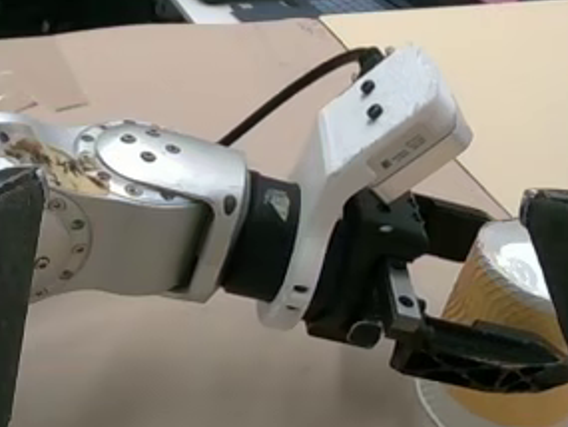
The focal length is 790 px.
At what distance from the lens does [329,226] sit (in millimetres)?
281

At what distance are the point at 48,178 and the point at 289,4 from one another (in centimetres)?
86.3

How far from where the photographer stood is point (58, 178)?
0.851ft

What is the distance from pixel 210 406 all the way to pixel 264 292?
3.07 inches

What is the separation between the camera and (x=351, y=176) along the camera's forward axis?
0.890ft

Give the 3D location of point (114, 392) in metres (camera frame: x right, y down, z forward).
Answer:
(-0.074, 0.077, 0.346)

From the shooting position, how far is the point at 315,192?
0.914ft

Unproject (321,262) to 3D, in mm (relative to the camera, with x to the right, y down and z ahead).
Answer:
(13, 17, 285)

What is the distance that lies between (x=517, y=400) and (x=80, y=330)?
193mm

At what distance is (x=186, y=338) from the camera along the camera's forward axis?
1.228 feet

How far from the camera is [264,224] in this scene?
0.288 meters

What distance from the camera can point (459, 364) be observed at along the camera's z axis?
0.981 feet

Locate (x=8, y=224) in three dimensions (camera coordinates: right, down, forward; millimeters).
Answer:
(-31, 1, 87)

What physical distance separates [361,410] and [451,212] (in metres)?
0.096

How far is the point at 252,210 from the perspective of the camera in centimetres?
28.7

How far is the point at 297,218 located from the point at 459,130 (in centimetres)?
6.6

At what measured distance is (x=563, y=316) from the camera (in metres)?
0.100

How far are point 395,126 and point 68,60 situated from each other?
1.262 ft
